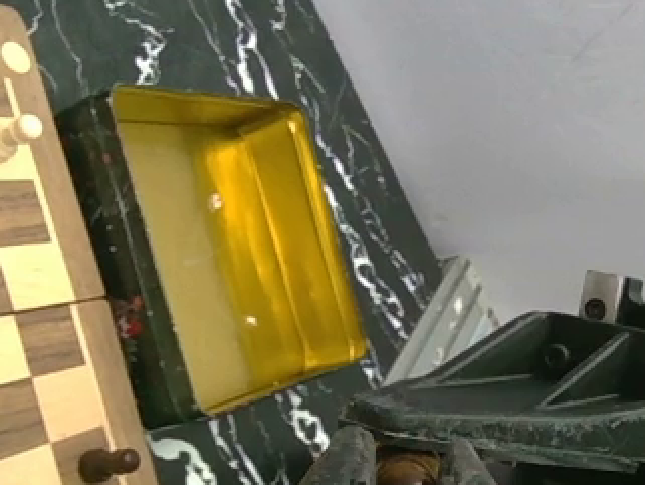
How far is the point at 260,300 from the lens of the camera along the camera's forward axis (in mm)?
573

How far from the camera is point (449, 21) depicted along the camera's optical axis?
0.720 meters

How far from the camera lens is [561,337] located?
195 mm

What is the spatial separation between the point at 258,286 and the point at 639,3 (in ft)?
1.177

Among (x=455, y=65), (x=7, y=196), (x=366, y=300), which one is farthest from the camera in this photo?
(x=455, y=65)

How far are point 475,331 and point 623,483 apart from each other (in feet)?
2.082

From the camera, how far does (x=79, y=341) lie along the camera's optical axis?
413 mm

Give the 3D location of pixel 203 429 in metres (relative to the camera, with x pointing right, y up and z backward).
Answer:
(-0.067, -0.107, -0.498)

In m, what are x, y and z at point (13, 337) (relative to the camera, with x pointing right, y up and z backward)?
(-0.131, -0.041, -0.386)

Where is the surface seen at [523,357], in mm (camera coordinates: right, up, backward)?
(45, -26, -191)

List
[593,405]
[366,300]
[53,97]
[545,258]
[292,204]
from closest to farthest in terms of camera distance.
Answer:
[593,405]
[53,97]
[292,204]
[366,300]
[545,258]

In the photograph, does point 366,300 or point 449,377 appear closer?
point 449,377

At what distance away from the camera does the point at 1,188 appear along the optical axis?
0.404 metres

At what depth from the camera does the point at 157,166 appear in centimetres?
52.4

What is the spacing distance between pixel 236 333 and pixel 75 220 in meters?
0.146

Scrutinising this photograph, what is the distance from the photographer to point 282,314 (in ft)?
1.919

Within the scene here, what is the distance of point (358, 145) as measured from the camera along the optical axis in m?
0.740

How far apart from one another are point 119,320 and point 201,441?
97 millimetres

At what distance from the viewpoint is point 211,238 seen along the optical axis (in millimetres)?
551

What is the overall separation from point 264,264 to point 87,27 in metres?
0.176

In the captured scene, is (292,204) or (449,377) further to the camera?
(292,204)

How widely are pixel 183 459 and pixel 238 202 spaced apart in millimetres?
178

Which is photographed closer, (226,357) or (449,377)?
(449,377)
